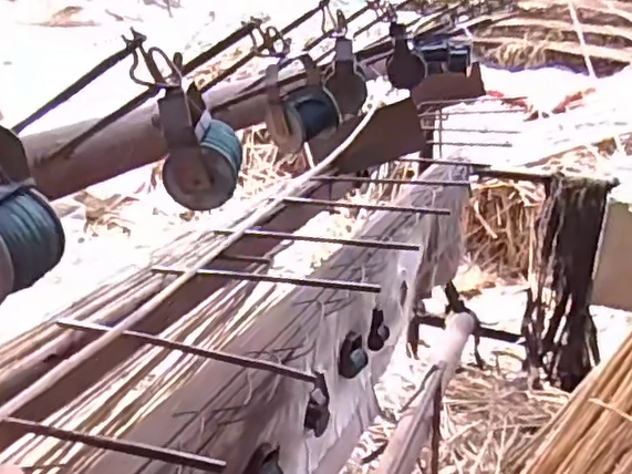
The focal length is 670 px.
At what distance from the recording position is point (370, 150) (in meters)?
1.244

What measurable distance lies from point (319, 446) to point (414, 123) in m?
0.590

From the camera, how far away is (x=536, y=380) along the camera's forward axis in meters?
2.087

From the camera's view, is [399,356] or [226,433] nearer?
[226,433]

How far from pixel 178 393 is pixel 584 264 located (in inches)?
60.85

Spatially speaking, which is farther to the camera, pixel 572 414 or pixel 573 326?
pixel 573 326

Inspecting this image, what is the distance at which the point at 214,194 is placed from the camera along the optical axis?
0.435 m

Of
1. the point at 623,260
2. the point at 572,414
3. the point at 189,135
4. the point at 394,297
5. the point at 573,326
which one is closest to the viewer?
the point at 189,135

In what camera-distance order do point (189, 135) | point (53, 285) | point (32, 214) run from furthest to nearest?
point (53, 285)
point (189, 135)
point (32, 214)

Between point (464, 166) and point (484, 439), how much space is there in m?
0.757

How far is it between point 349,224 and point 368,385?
32.5 centimetres

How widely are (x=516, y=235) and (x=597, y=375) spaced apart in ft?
4.256

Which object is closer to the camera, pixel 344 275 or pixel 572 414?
pixel 344 275

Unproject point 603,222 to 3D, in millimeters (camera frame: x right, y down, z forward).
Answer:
(806, -42, 1910)

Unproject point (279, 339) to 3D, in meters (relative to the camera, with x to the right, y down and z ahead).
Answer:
(-0.052, 0.145, 0.954)

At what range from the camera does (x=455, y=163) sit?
1856mm

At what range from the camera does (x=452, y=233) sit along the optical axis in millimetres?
1878

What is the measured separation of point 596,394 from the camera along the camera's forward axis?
1.588 meters

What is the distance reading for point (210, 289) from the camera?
2.942 feet

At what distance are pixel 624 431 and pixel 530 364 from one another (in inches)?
24.92

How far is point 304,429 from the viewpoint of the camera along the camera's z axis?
106.9 centimetres

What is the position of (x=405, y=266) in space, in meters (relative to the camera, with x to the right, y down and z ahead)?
(0.198, 0.065, 1.497)

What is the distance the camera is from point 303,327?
997mm
